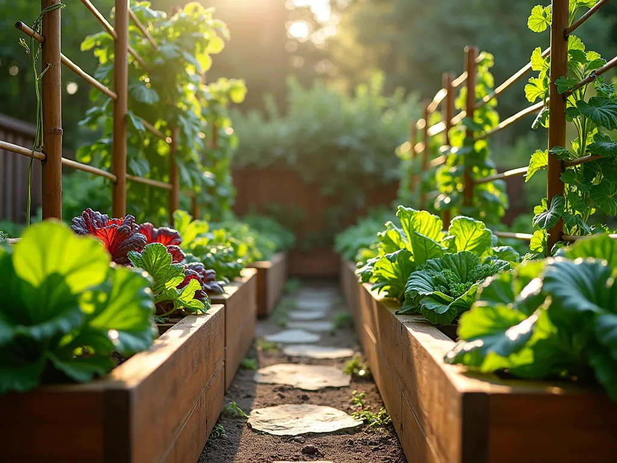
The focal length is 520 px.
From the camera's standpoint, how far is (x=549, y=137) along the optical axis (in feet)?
6.58

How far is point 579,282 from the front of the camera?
46.8 inches

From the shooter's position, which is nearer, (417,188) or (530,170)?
(530,170)

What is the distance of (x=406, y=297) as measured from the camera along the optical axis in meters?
2.14

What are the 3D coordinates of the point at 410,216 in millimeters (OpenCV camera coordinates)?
(458, -66, 2338)

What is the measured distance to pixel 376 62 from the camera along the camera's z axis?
1930cm

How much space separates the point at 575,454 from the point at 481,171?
2.86 metres

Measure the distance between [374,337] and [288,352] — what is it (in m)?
1.03

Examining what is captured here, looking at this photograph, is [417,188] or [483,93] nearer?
[483,93]

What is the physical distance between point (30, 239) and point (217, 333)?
1.17 metres

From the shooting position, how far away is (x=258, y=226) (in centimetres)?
834

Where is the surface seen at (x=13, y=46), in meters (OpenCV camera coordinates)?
(-3.98, -2.50, 7.03)

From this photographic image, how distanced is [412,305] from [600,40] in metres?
15.1

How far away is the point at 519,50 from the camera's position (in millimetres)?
16219

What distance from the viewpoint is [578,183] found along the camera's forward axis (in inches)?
73.9

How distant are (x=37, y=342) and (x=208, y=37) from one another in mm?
2891

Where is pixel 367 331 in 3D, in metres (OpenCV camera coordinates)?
(0.36, 0.62, 3.21)

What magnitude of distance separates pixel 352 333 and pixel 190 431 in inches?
113

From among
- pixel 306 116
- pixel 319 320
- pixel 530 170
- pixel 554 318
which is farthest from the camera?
pixel 306 116

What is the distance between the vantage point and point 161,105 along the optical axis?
3496mm

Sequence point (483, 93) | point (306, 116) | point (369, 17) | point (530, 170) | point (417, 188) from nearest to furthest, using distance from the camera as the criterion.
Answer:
point (530, 170) < point (483, 93) < point (417, 188) < point (306, 116) < point (369, 17)

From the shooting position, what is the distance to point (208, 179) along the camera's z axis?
4062 millimetres
